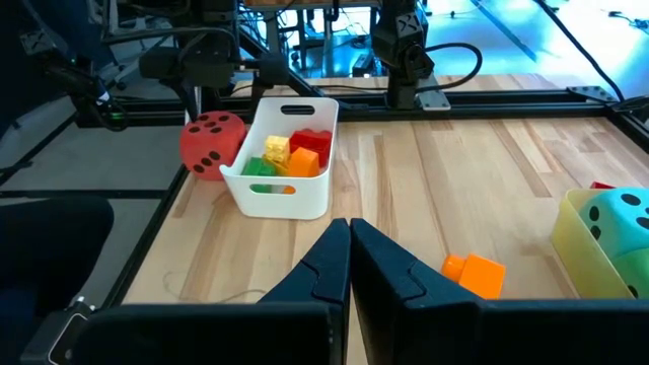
The point at (640,21) lies at roughly 321 cm from the camera.
The distance from the point at (294,292) to the orange block @ (472,274) is 32 cm.
The camera is separated from the orange block @ (472,274) by 33 cm.
Measured point to point, the point at (555,41) and the point at (51,115) are 432 cm apart.
Of the point at (555,41) and the point at (51,115), the shallower in depth is the point at (51,115).
From the camera, the point at (129,61) is more distant than the point at (294,292) by 291 cm.
